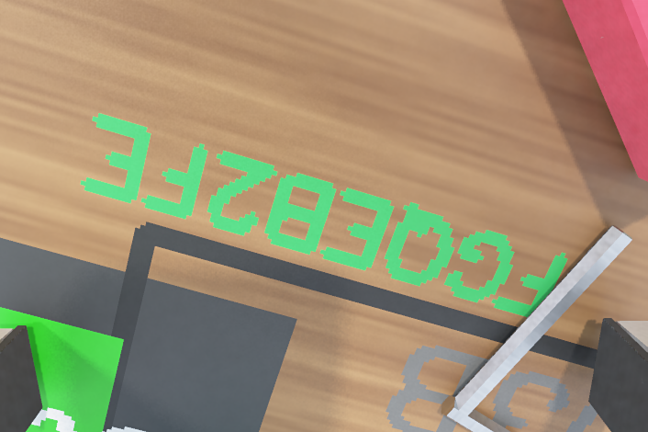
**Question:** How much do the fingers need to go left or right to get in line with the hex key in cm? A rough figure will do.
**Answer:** 4 centimetres to the right, approximately.

